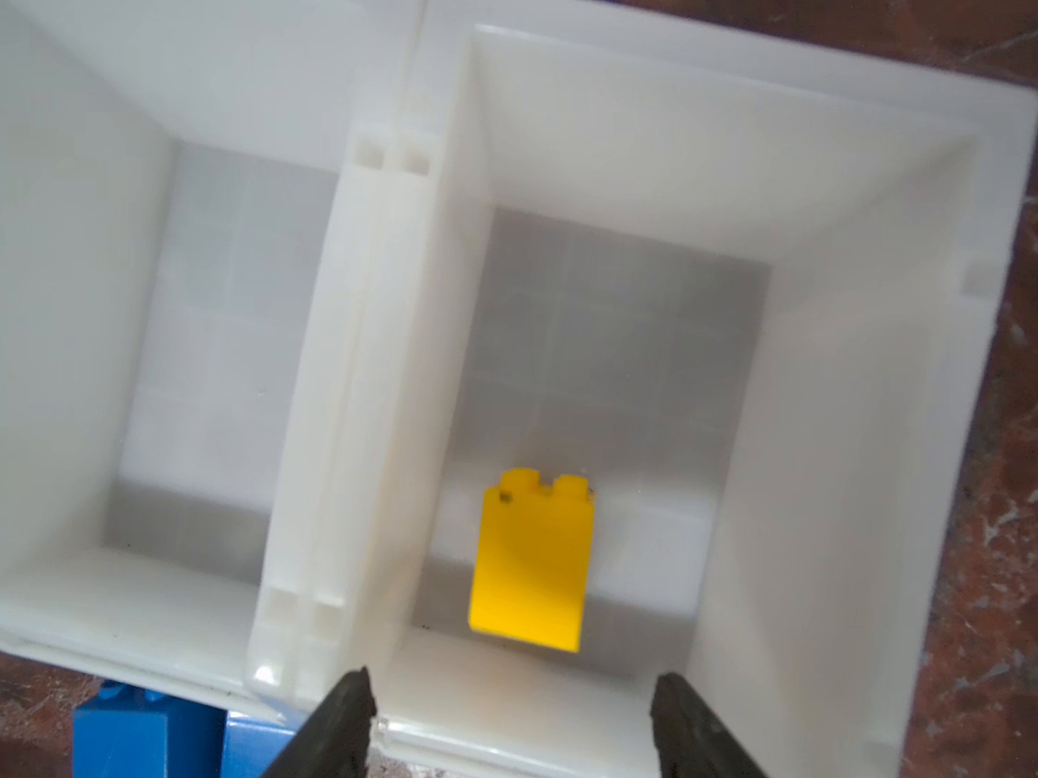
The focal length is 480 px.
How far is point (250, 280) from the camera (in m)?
0.175
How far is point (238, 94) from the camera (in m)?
0.134
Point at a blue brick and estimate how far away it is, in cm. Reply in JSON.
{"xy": [146, 737], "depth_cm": 15.4}
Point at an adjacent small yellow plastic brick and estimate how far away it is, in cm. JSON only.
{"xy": [530, 579], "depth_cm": 13.7}
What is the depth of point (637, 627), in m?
0.168
